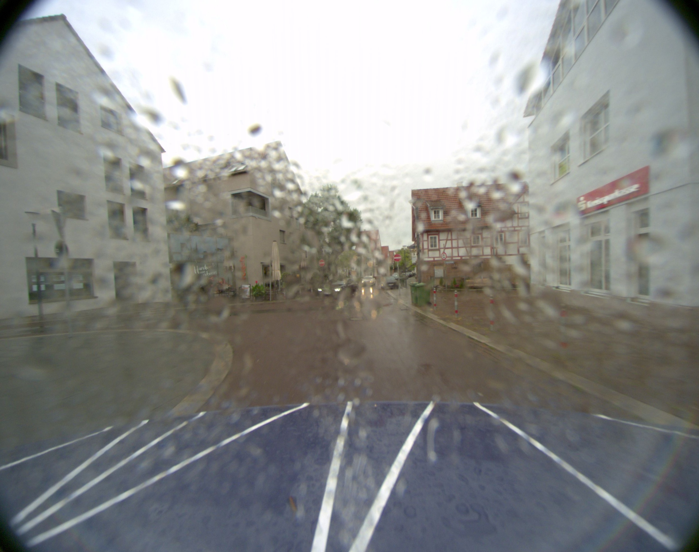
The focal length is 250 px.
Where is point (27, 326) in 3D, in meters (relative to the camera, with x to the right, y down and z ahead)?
(-13.43, 1.98, 10.18)

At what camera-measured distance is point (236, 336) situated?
6988 mm

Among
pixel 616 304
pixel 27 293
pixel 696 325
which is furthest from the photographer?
pixel 27 293

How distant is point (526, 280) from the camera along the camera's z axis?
21259 mm

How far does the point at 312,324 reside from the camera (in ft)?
28.1

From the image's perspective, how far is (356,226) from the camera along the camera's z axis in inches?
1033

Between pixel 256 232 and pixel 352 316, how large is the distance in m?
16.4

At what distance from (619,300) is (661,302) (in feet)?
4.56

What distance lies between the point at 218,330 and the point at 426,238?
784 inches

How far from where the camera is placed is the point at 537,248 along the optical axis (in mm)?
12287

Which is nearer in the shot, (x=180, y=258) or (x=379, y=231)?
(x=180, y=258)

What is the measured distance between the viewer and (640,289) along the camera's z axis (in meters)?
6.54

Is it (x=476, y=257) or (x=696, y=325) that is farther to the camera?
(x=476, y=257)

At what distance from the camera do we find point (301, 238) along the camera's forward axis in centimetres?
3029

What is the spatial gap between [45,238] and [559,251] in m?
24.8

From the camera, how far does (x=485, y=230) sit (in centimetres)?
2268

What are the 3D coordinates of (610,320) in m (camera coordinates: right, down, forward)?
(7.55, 1.23, 7.14)

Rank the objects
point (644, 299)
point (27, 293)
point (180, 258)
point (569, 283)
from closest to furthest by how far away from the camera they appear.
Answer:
1. point (644, 299)
2. point (569, 283)
3. point (27, 293)
4. point (180, 258)

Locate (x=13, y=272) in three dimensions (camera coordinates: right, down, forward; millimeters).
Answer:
(-15956, -290, 11596)

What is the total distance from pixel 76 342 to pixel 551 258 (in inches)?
688

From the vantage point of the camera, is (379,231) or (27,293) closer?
(27,293)

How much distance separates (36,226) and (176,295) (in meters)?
8.04

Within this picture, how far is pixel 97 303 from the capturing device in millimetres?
14422
